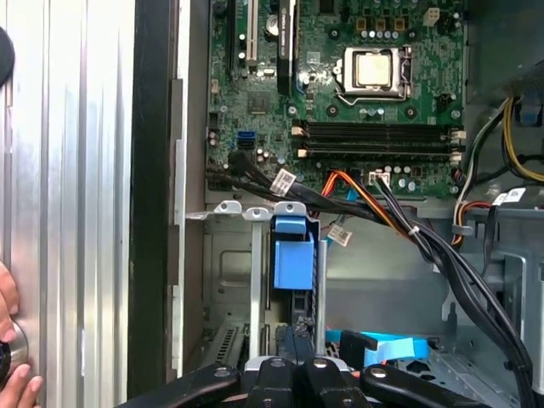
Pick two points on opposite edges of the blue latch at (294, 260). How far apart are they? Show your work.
True size ≈ 4.0 cm
Opposite edges: (294, 289), (295, 217)
Apparent size = √((295 − 294)² + (289 − 217)²) = 72 px
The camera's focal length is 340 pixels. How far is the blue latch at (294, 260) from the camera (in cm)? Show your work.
Distance from the camera = focal length × true size / apparent size = 340 × 4.0 / 72 = 18.9 cm
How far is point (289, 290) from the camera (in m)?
0.189
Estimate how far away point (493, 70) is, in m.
0.289
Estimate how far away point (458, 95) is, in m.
0.320
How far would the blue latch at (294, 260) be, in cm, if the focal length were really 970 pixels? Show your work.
Distance from the camera = focal length × true size / apparent size = 970 × 4.0 / 72 = 53.9 cm
